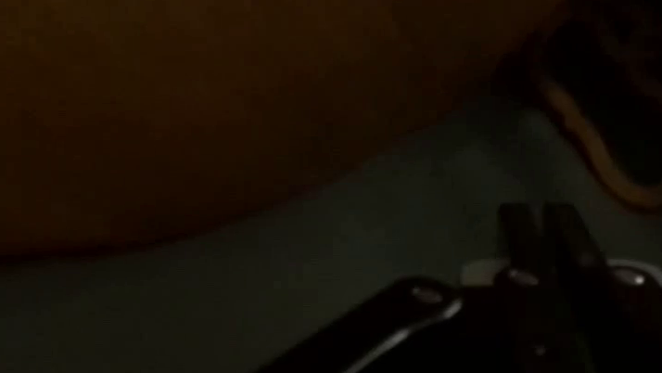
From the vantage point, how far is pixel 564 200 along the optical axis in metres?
1.238

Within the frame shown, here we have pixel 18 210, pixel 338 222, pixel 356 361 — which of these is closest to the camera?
pixel 356 361

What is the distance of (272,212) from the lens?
1038 millimetres

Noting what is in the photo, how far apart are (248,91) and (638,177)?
0.842 meters

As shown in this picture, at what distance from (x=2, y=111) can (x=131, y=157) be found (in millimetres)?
146

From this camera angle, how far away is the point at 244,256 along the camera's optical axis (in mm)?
971

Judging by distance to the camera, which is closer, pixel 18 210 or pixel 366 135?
pixel 18 210

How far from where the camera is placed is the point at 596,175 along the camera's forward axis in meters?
1.287

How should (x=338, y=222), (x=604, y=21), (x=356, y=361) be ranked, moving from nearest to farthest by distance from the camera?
(x=356, y=361)
(x=338, y=222)
(x=604, y=21)

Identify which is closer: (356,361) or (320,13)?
(356,361)

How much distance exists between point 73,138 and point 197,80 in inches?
5.54

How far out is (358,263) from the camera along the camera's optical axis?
1.022 metres

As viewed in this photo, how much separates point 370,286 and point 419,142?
352 millimetres

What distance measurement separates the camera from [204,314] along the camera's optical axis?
0.896 m

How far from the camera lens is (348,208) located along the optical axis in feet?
3.572

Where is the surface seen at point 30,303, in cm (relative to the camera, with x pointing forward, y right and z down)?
(84.5, -34.8, 13.7)

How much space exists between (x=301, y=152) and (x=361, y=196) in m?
0.221

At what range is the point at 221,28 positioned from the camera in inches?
28.03

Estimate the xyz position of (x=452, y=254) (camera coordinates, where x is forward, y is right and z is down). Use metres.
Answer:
(1.087, 0.198, 0.110)

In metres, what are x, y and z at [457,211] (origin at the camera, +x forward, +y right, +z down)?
(1.158, 0.219, 0.042)

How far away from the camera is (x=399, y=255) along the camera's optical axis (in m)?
1.055

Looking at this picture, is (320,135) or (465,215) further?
(465,215)

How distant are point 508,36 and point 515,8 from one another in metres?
0.049
